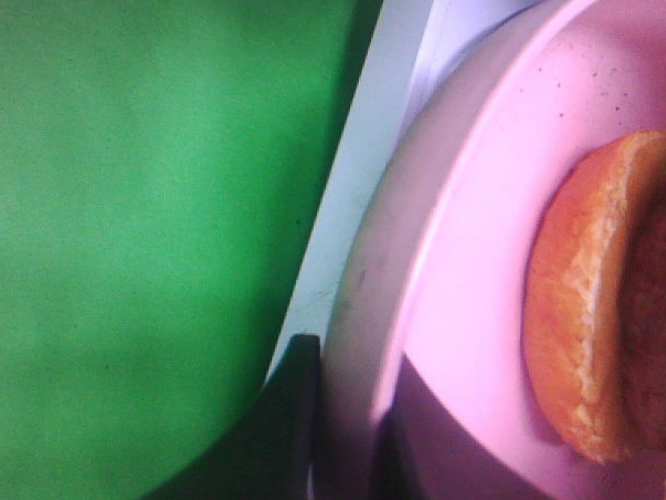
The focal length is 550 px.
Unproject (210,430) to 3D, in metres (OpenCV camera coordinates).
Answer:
(-0.048, 0.070, 0.219)

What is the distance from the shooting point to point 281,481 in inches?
2.73

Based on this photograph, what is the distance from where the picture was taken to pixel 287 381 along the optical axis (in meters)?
0.098

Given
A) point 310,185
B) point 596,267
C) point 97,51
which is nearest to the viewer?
point 596,267

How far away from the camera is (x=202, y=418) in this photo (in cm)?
21.5

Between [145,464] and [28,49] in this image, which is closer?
[28,49]

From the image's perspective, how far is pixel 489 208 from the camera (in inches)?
5.82

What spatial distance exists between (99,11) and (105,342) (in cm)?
10.6

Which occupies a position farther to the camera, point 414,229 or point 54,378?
point 54,378

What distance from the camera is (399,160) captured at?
103 mm

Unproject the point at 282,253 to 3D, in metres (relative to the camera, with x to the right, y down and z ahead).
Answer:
(-0.021, 0.002, 0.230)

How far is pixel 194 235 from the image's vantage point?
0.204 m

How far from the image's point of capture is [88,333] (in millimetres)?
184

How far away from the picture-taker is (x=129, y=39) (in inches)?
7.08

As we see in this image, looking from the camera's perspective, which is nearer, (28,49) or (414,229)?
(414,229)

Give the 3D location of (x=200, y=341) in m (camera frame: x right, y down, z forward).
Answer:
(-0.050, 0.034, 0.210)

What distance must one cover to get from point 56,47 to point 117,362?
0.335 feet

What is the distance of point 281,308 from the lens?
234mm

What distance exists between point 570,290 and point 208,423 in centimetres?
14.2

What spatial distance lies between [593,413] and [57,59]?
0.598 ft

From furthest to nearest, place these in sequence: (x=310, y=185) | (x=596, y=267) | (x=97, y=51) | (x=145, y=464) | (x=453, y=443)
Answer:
1. (x=310, y=185)
2. (x=145, y=464)
3. (x=97, y=51)
4. (x=596, y=267)
5. (x=453, y=443)

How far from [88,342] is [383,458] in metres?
0.132

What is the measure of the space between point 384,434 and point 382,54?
0.519 ft
